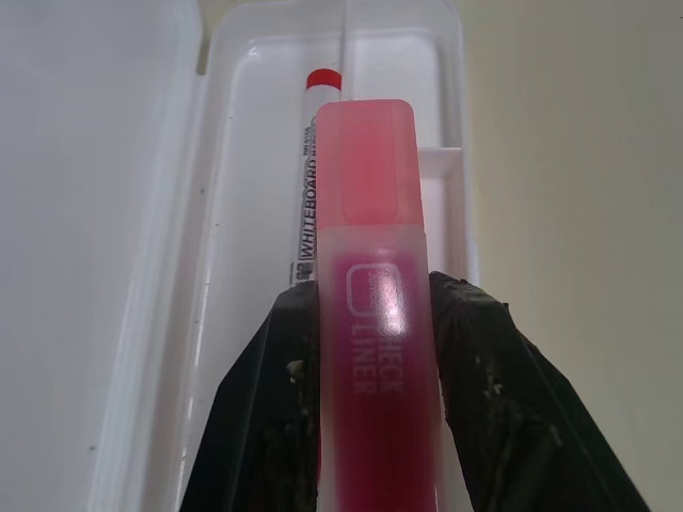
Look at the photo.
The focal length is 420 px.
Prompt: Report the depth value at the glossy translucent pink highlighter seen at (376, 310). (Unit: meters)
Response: Looks like 0.082 meters.

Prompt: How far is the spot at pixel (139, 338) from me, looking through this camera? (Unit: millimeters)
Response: Somewhere near 121 millimeters.

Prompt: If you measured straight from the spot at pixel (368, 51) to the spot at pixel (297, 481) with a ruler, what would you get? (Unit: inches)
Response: About 5.3 inches.

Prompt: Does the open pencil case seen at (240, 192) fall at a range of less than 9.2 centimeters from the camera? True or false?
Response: False.

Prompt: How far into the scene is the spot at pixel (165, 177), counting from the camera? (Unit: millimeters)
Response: 134 millimeters.

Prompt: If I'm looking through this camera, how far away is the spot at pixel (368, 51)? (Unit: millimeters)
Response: Close to 146 millimeters.

